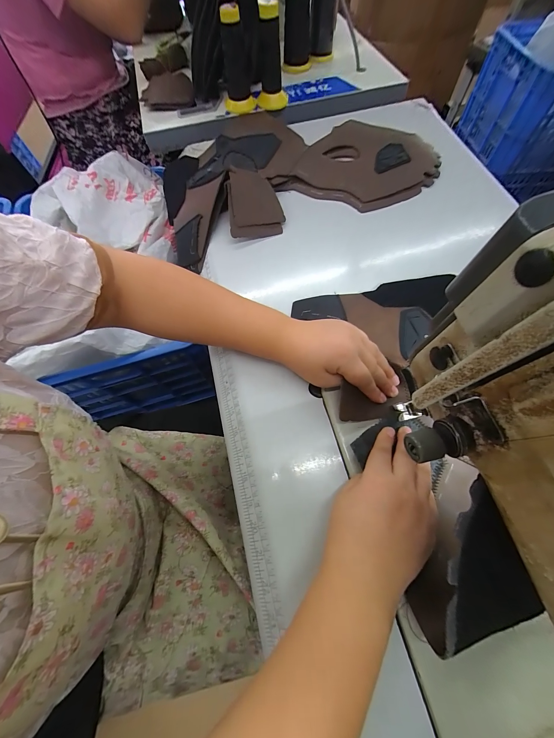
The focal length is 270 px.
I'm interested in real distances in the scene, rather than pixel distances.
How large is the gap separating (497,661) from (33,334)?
0.470 meters

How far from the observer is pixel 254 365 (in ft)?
1.079

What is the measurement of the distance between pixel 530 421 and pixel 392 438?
0.170m

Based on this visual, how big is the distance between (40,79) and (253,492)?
1.071 metres

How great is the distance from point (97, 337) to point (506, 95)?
1.348m

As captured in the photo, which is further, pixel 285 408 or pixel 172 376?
pixel 172 376

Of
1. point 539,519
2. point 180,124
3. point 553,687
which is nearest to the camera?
point 539,519

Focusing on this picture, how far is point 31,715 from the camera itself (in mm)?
166

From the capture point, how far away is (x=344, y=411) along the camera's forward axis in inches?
11.43

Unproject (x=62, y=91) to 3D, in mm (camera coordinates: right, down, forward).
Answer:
(-562, -727, 696)

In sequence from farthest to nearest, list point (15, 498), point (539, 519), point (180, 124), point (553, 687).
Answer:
point (180, 124)
point (553, 687)
point (15, 498)
point (539, 519)

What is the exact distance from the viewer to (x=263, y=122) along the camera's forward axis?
46.9 cm

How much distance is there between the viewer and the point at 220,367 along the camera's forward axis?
1.140 ft

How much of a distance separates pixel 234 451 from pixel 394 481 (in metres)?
0.173

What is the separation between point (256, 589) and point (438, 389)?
264 mm

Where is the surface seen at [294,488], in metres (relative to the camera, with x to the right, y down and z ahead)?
(0.019, 0.125, 0.278)

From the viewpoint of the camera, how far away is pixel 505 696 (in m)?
0.211

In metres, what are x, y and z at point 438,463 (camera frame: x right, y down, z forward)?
(0.169, 0.099, 0.278)

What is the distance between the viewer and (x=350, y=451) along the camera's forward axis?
28.9cm

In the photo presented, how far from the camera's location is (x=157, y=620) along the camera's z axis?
0.336m

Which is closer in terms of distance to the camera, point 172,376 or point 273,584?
point 273,584

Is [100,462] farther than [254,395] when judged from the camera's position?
No

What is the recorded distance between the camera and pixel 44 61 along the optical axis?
0.640m
